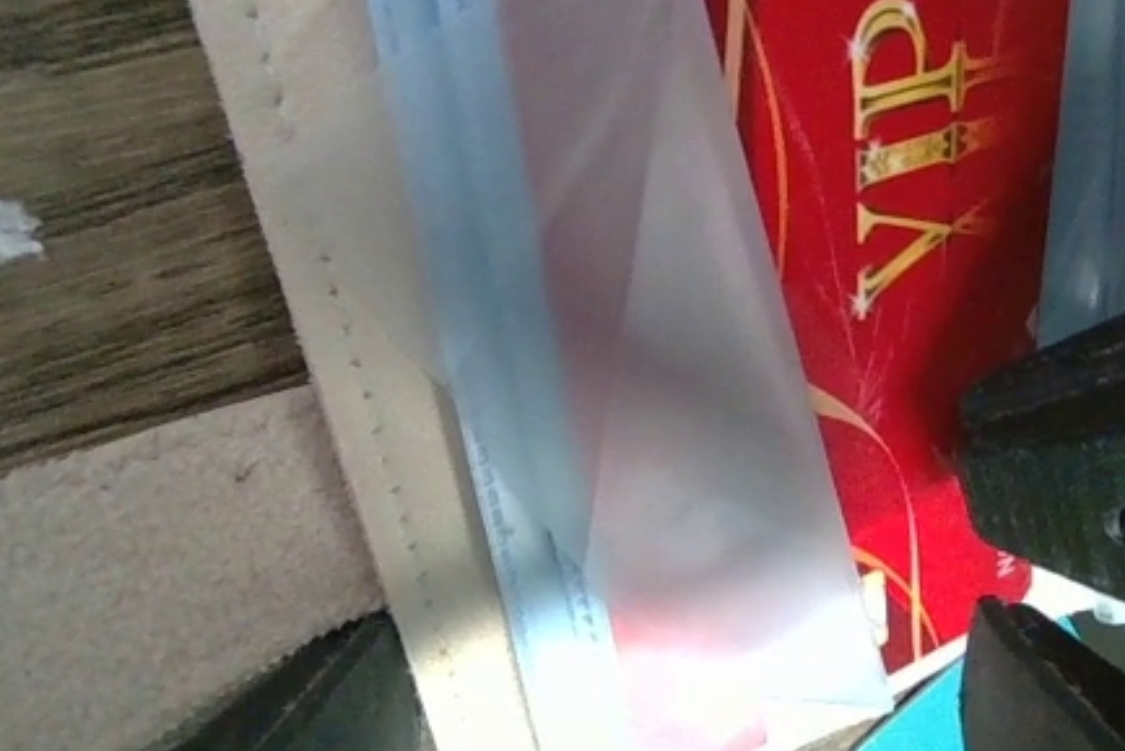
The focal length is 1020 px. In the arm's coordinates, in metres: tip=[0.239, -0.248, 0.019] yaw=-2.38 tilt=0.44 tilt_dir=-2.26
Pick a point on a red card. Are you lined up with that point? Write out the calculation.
Red card: pixel (892, 27)
Where the gripper would land: (666, 629)
Gap right in the image ≈ 0.022 m
Gap up in the image ≈ 0.056 m
Image right, in the arm's axes = (cos(yaw), sin(yaw)) = (cos(-2.38), sin(-2.38)) = (-0.724, -0.690)
Image up, in the arm's axes = (-sin(yaw), cos(yaw)) = (0.690, -0.724)
Move = gap right * image right + gap up * image up = 0.022 * (-0.724, -0.690) + 0.056 * (0.690, -0.724) = (0.023, -0.056) m
New position = tip + move = (0.239, -0.248) + (0.023, -0.056) = (0.262, -0.304) m
Distance to move = sqrt(0.023^2 + (-0.056)^2) = 0.061 m
Lined up (within 0.02 m)? 0.061 >= 0.02, so no
